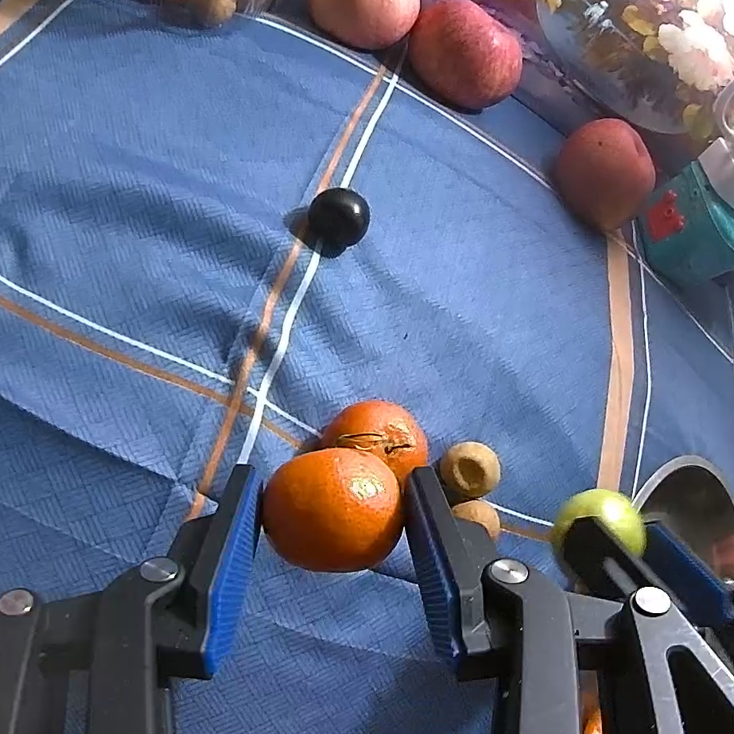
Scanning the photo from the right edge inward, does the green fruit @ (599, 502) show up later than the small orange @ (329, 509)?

No

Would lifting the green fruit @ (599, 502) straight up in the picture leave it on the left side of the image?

No

